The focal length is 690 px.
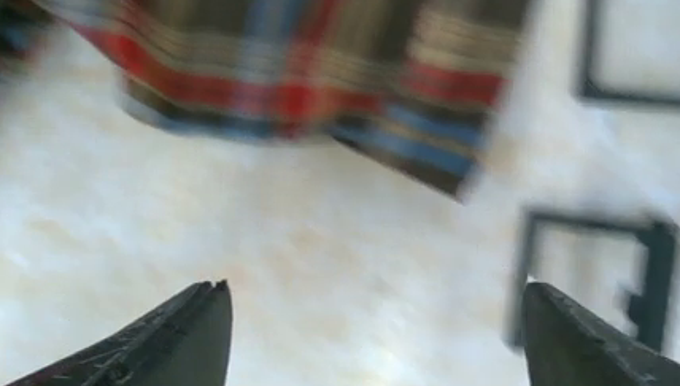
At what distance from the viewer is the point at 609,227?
0.331 m

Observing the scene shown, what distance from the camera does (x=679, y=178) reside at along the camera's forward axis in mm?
325

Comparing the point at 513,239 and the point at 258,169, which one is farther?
the point at 258,169

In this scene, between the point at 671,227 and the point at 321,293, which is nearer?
the point at 671,227

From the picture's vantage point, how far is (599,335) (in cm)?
10.4

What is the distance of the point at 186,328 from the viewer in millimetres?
117

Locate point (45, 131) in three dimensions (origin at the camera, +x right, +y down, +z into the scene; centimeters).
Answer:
(-17.1, -3.6, 41.3)

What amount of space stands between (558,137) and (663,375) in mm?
267

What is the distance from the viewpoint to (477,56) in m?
0.340

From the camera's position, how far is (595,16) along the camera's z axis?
13.26 inches

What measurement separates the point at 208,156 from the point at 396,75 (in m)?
0.114

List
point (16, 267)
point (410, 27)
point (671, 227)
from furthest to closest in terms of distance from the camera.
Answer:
point (16, 267)
point (410, 27)
point (671, 227)

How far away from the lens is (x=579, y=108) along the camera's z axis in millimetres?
339

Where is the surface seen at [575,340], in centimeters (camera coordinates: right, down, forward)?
(3.7, 2.3, 10.4)

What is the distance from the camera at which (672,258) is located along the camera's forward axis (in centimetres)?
31.9

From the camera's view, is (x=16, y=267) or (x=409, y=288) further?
(x=16, y=267)

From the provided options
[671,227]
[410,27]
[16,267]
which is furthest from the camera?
[16,267]

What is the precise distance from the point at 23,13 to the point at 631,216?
34.6 centimetres

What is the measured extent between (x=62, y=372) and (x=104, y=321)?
12.51 inches

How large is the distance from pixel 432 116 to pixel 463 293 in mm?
91

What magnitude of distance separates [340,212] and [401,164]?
5.6 centimetres

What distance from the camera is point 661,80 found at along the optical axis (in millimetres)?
328

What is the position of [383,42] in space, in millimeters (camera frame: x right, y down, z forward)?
(24, -79, 360)
